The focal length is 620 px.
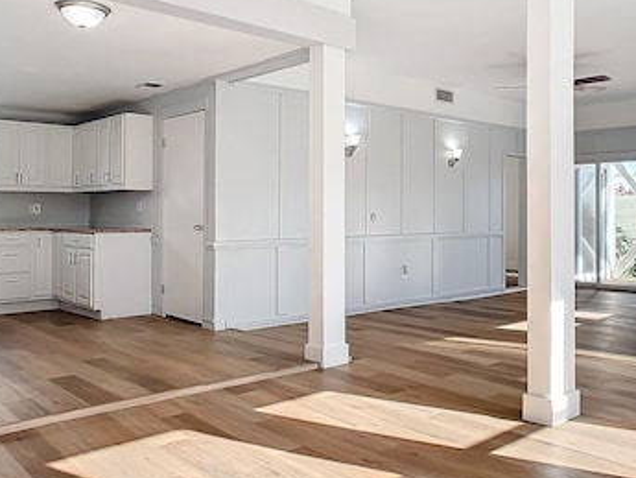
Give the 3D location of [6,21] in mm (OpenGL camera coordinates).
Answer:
(-2316, 1637, -4792)

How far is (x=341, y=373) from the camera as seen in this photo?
458cm

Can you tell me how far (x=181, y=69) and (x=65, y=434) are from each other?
12.8ft

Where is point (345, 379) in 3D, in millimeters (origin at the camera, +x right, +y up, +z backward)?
(207, -980, -4420)

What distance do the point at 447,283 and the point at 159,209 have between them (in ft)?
12.7

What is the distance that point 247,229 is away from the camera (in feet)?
21.5

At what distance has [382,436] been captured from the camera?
3256mm

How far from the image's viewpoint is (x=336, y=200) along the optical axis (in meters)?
4.81

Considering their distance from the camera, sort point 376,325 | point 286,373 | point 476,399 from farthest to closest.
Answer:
point 376,325 → point 286,373 → point 476,399

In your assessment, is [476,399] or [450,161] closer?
[476,399]

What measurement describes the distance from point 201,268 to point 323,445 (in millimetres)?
3796

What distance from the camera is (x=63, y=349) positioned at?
18.5 feet

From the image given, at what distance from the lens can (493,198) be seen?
29.4ft

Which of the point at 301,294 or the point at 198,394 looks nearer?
the point at 198,394

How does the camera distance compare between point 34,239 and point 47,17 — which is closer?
point 47,17

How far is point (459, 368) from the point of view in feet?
15.3

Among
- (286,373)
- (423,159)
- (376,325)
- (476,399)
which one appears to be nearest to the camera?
(476,399)

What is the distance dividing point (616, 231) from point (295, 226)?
19.3ft

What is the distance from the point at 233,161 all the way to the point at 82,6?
8.30 ft

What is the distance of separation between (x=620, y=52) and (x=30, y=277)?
24.1 ft

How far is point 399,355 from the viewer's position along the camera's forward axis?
5.14 meters

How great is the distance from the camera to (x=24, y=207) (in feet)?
28.9

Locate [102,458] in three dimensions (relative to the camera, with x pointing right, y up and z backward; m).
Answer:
(-1.01, -1.03, -3.09)
